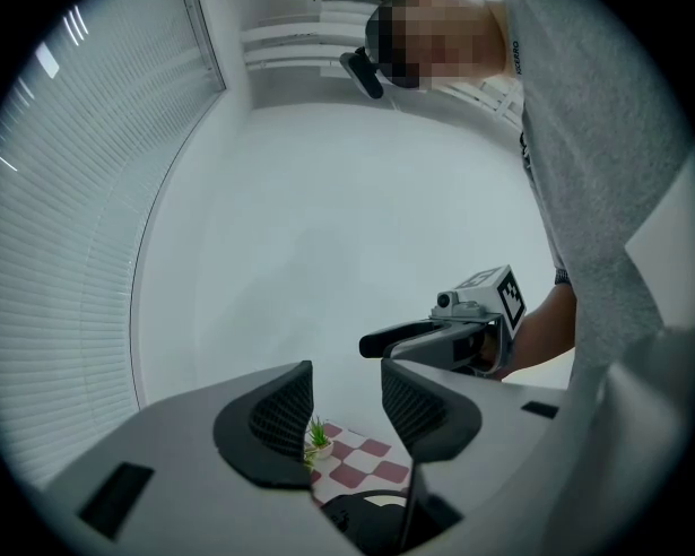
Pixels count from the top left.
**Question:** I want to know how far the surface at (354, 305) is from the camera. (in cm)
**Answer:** Roughly 62.2 centimeters.

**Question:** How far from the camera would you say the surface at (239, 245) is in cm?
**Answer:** That's 62.5 centimeters.

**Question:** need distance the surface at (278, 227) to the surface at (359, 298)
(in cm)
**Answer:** Close to 43.8 centimeters.

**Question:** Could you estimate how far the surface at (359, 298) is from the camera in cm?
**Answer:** Looks like 62.9 centimeters.

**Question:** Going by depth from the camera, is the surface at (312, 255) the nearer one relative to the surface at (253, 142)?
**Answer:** yes

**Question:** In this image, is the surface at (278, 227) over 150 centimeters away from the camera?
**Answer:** no

